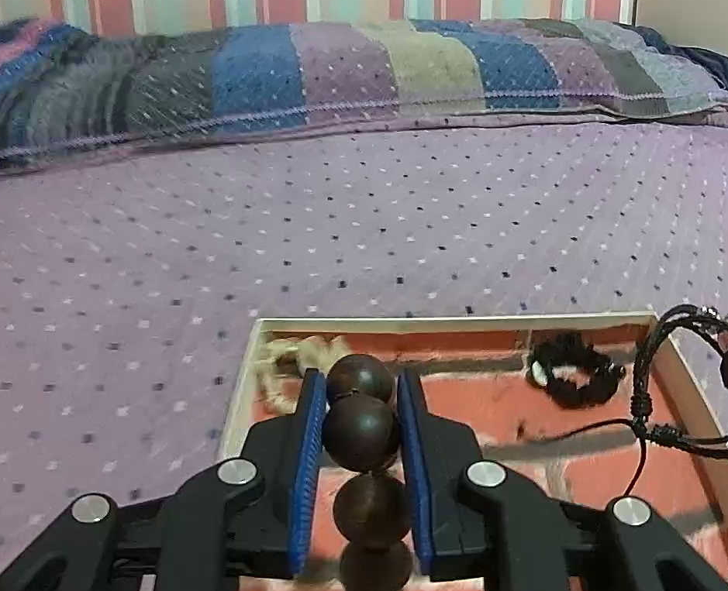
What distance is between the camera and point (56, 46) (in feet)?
3.20

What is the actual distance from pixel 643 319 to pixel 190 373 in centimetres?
38.3

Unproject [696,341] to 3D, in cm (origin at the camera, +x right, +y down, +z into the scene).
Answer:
(31.6, 4.9, 37.6)

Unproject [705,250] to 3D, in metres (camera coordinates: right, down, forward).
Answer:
(0.434, -0.050, 0.495)

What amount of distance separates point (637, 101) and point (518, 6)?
646mm

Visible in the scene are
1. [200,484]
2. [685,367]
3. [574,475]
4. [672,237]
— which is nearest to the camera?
[200,484]

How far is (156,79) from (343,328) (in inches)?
27.56

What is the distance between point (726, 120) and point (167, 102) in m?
1.30

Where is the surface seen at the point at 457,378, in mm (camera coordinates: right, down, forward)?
(71, 64, 358)

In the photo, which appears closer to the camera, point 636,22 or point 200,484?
point 200,484

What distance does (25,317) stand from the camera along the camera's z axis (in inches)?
16.33

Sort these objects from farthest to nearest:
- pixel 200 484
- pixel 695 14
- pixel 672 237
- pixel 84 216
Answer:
pixel 695 14 > pixel 84 216 > pixel 672 237 > pixel 200 484

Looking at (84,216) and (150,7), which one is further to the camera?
(150,7)

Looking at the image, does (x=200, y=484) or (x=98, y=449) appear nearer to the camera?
(x=200, y=484)

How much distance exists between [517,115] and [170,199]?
63.6cm

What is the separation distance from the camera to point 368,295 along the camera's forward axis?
43.9cm

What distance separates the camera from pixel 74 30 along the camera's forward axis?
106.7 centimetres

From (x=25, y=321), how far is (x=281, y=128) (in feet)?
1.74

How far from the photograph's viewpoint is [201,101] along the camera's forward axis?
2.491 ft

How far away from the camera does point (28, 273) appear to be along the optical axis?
1.567 feet

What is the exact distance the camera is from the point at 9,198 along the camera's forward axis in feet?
2.15

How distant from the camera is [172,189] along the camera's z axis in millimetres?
647

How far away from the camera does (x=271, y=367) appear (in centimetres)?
34.7
